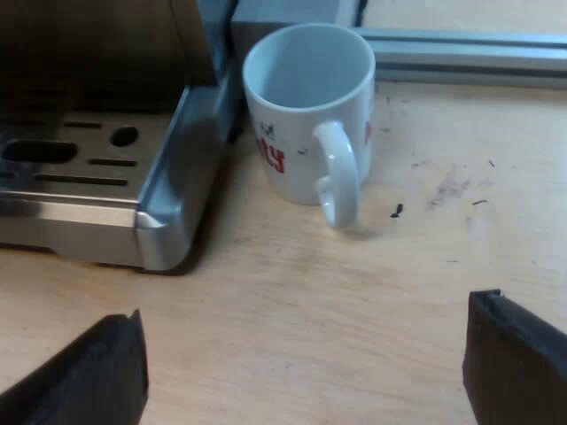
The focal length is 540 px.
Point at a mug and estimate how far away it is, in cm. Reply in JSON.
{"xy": [306, 115], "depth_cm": 31.7}
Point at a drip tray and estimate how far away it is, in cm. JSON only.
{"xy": [89, 160], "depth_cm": 36.4}
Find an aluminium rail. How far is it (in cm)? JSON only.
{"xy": [461, 53], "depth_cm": 42.4}
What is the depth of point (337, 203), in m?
0.323
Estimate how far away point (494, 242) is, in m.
0.360
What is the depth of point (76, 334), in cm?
35.2
